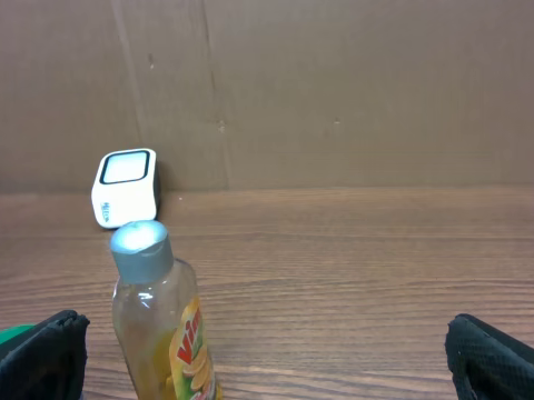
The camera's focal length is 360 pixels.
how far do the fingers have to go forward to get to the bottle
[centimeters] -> roughly 8.3 cm
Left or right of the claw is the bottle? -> left
